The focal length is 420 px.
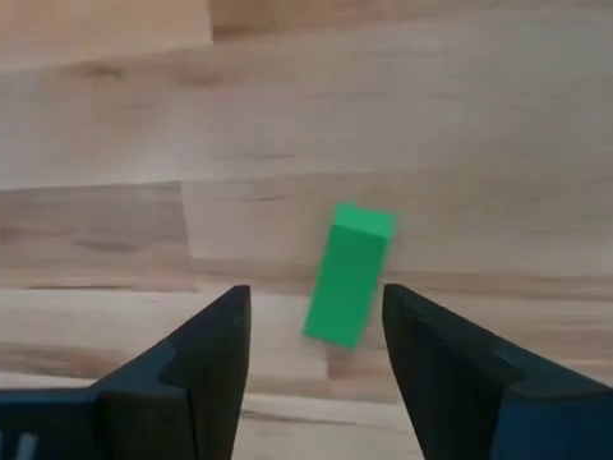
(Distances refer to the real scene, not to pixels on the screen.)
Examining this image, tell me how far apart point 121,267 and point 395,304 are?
4.58 inches

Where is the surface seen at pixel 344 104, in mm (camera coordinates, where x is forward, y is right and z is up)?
(132, 12, 40)

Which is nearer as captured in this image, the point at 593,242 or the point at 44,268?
the point at 593,242

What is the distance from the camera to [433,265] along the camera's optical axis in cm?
14.1

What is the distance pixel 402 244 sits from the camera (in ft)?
0.462

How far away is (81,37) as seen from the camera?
0.141 meters

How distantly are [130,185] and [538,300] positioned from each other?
0.485 feet

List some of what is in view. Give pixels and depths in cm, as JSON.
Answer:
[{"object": "green eraser", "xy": [348, 275], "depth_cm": 14.1}]

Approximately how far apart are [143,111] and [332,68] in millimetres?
68

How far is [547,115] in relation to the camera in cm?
12.3

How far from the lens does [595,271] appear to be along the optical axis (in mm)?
132

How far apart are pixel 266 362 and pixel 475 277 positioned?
8.4cm

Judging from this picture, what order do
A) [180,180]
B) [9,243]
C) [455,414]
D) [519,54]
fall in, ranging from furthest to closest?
[9,243] → [180,180] → [519,54] → [455,414]

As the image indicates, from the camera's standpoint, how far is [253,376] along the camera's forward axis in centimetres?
16.6

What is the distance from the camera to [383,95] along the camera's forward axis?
12.9 centimetres

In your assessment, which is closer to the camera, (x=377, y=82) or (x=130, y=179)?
(x=377, y=82)

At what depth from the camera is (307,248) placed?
147 mm

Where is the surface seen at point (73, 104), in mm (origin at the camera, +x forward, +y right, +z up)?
(148, -87, 47)
